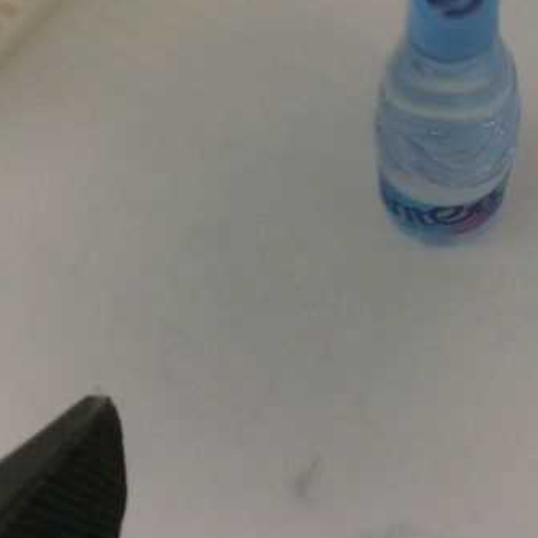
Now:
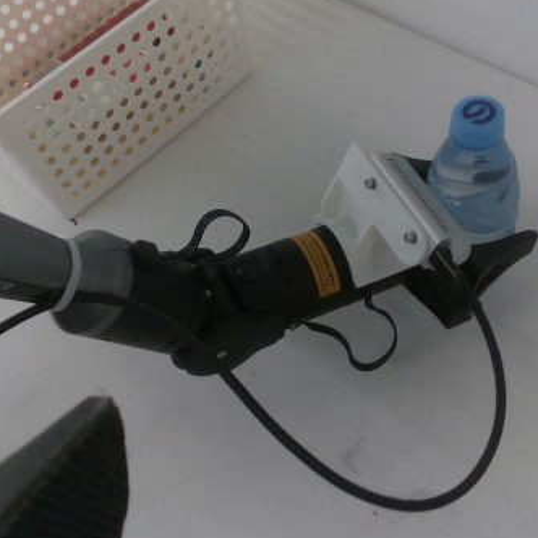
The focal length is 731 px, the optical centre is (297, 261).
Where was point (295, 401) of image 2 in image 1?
[223, 415]
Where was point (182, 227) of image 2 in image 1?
[55, 168]
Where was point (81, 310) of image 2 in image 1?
moved
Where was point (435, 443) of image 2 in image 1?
[415, 464]
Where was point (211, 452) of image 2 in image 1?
hidden
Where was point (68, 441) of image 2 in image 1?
on the gripper
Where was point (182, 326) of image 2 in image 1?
moved
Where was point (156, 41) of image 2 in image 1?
out of view
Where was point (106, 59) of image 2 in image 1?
out of view
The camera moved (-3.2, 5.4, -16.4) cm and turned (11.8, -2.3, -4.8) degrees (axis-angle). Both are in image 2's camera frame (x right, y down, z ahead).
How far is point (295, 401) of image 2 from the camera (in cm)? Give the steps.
In image 1: (223, 415)
Lens distortion: small
Without the rotation = (223, 415) rotated by (-11.8, 2.3, 4.8) degrees = (229, 575)
Shift in y = 575 − 401 = 174 px
Pixels from centre = 575 − 261 = 314 px
Depth = (focal length × move down − pixels from centre × move ahead) ÷ shift = (731 × 5.4 − 314 × (-16.4)) ÷ 174 = (3947.4 − (-5149.6)) ÷ 174 = 9097 ÷ 174 = 52.3 cm
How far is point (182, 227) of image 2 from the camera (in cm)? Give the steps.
In image 1: (55, 168)
Lens distortion: small
Without the rotation = (55, 168) rotated by (-11.8, 2.3, 4.8) degrees = (91, 301)
Shift in x = 91 − 182 = -91 px
Pixels from centre = 91 − 297 = -206 px
Depth = (focal length × move right − pixels from centre × move ahead) ÷ shift = (731 × (-3.2) − (-206) × (-16.4)) ÷ (-91) = (-2339.2 − 3378.4) ÷ (-91) = -5717.6 ÷ (-91) = 62.8 cm
